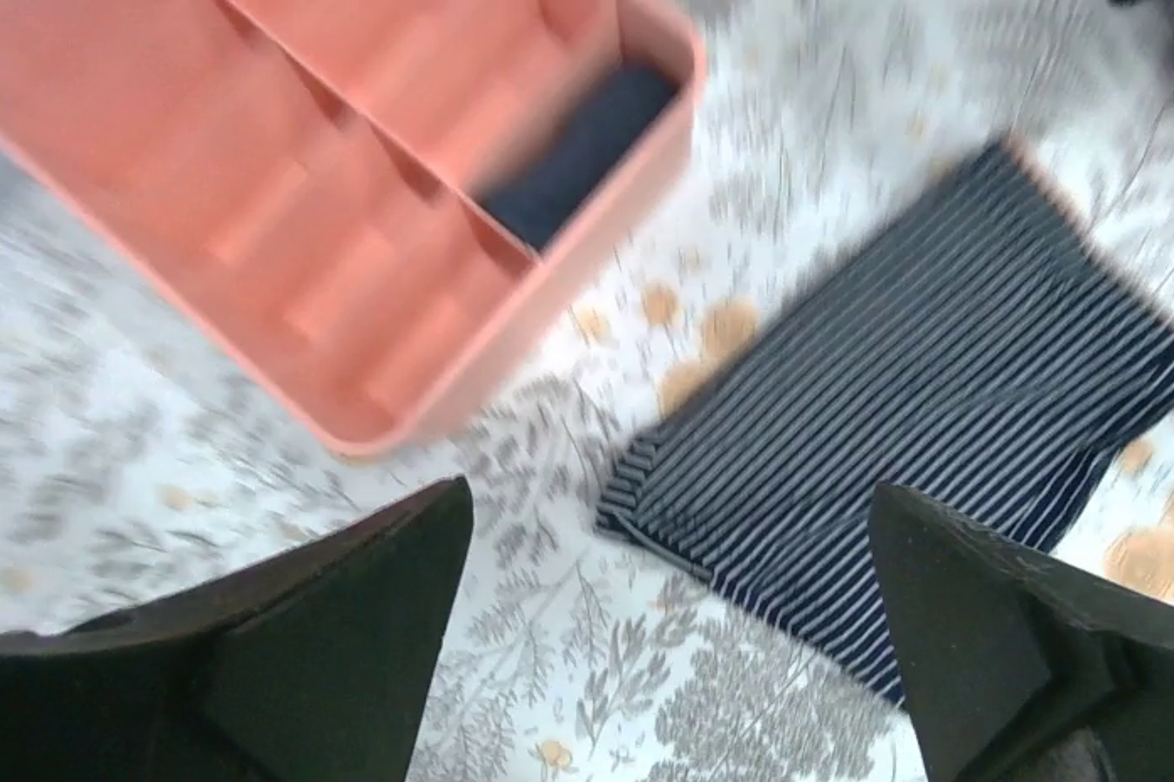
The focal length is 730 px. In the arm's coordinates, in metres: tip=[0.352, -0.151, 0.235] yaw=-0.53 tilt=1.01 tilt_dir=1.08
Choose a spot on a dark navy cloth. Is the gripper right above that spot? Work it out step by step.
Dark navy cloth: pixel (575, 155)
Where the gripper would land: (697, 506)
Offset right in the image ≈ -0.056 m
Offset up in the image ≈ 0.162 m
Image right, in the arm's axes = (cos(yaw), sin(yaw)) = (cos(-0.53), sin(-0.53)) = (0.863, -0.506)
Image up, in the arm's axes = (-sin(yaw), cos(yaw)) = (0.506, 0.863)
Move = offset right · image right + offset up · image up = -0.056 · (0.863, -0.506) + 0.162 · (0.506, 0.863) = (0.034, 0.168) m
Target = tip + move = (0.352, -0.151) + (0.034, 0.168) = (0.386, 0.017) m
Length of the move = √(0.034² + 0.168²) = 0.171 m
Lined up (within 0.02 m)? 0.171 ≥ 0.02, so no
